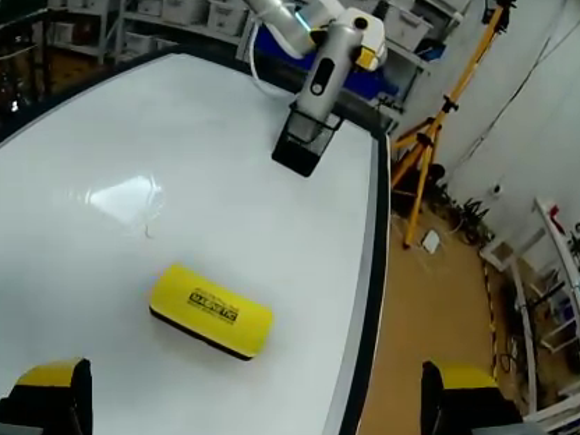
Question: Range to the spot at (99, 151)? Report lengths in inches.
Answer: 13.7 inches

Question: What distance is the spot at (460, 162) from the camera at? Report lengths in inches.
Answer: 89.7 inches

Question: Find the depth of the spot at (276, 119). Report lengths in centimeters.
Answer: 57.5 centimeters

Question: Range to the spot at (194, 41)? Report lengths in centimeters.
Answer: 203.7 centimeters

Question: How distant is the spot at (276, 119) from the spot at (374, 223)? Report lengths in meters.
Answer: 0.287 meters

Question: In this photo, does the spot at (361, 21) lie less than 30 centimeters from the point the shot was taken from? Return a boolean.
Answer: false

